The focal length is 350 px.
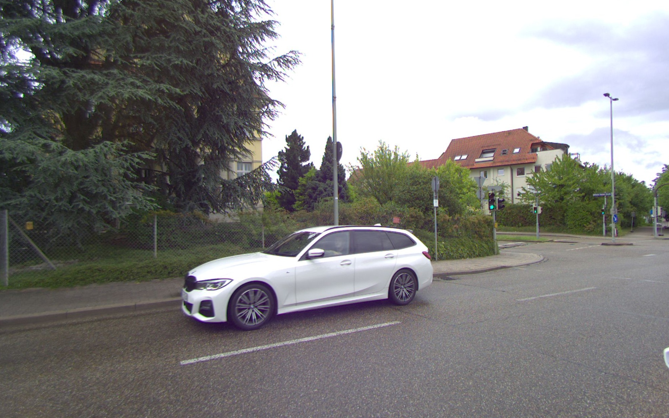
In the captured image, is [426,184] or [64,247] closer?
[64,247]

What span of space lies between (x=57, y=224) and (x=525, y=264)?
14079mm

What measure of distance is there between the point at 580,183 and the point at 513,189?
1059cm

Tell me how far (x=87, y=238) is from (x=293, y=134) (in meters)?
15.8

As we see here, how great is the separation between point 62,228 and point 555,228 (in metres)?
42.9

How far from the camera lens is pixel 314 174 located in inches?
908

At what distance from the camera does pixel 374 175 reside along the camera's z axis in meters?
19.7

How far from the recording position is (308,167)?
2431 cm

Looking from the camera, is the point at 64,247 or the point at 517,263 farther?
the point at 517,263

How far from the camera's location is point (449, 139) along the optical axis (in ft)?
198

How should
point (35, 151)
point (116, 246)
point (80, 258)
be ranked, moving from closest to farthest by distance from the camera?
point (35, 151), point (80, 258), point (116, 246)

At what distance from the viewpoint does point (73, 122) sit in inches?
466

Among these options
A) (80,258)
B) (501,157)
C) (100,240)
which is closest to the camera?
(80,258)

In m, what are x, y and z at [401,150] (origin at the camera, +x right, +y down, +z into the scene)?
(3.96, -3.28, 20.68)

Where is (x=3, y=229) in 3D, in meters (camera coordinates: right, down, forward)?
(-6.81, 0.41, 7.37)

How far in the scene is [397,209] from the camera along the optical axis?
13558 millimetres

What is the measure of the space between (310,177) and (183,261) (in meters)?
15.4

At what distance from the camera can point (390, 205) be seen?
14.7 metres

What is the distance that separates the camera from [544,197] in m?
39.4

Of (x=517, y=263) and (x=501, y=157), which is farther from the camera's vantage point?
(x=501, y=157)

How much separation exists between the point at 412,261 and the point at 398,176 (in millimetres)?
12631

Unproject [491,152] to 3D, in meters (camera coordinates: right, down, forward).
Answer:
(23.03, -7.92, 51.57)

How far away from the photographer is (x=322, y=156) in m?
22.7
